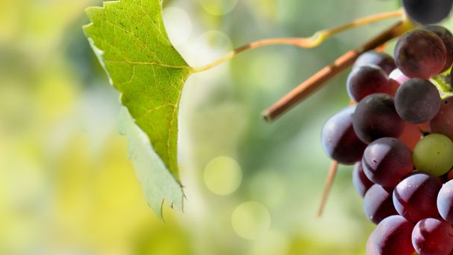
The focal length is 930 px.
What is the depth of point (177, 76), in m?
0.282
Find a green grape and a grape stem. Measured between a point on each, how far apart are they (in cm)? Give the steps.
Green grape: at (434, 154), depth: about 27.5 cm
Grape stem: at (301, 40), depth: about 33.7 cm
Difference across the image: about 5.4 cm
Depth difference = 33.7 - 27.5 = 6.2 cm
Distance = sqrt(difference across the image^2 + depth difference^2) = sqrt(5.4^2 + 6.2^2) = 8.2 cm
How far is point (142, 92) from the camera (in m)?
0.267
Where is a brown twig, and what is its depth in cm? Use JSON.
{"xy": [332, 71], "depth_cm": 31.4}
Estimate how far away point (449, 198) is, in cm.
26.2
